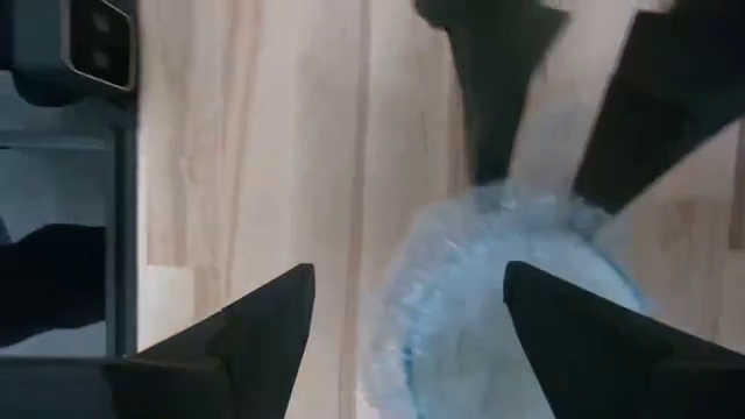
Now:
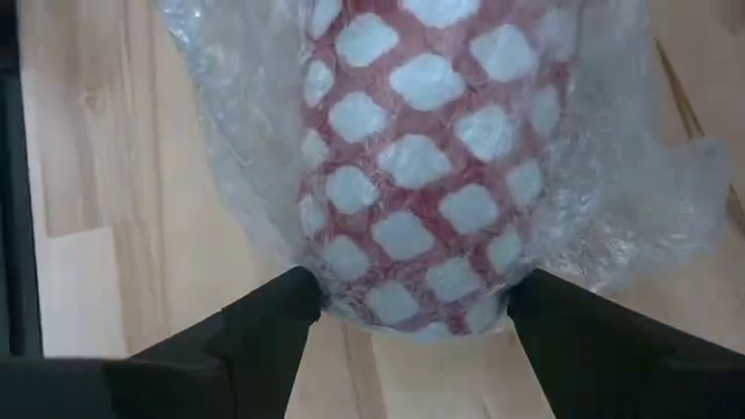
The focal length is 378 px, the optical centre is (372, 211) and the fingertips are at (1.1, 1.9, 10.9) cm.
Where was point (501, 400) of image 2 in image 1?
out of view
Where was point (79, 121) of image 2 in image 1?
[178, 181]
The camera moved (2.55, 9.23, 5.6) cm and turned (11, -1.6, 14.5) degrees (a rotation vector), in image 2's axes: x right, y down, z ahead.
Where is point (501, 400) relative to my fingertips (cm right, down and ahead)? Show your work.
Same point in image 1: out of view, so can't triangulate
Depth by eye ≈ 13.8 cm
Right of the camera = (x − centre x) × depth / focal length = (501 − 372) × 13.8 / 378 = 4.7 cm
Down from the camera = (y − centre y) × depth / focal length = (400 − 211) × 13.8 / 378 = 6.9 cm
Offset = (right, down, depth) − fingertips = (4.7, 6.9, 13.8) − (1.1, 1.9, 10.9) = (3.6, 5.0, 2.9) cm
Would closing now pinch that exact spot? no
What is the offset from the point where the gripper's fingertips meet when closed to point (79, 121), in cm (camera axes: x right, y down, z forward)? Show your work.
Same point in image 1: (178, 181)
Lens distortion: small
With the camera's turn undone = (178, 181) rotated by (-11, 1.6, -14.5) degrees = (196, 301)
Shift in y = 301 − 121 = 180 px
Pixels from centre = 301 − 211 = 90 px
Depth = (focal length × move down − pixels from centre × move ahead) / shift = (378 × 9.23 − 90 × 5.6) / 180 = (3488.94 − 504) / 180 = 2984.94 / 180 = 16.6 cm
Right of the camera = (x − centre x) × depth / focal length = (79 − 372) × 16.6 / 378 = -12.9 cm
Down from the camera = (y − centre y) × depth / focal length = (121 − 211) × 16.6 / 378 = -4.0 cm
Offset = (right, down, depth) − fingertips = (-12.9, -4.0, 16.6) − (1.1, 1.9, 10.9) = (-14.0, -5.9, 5.7) cm
Would closing now pinch that exact spot? no
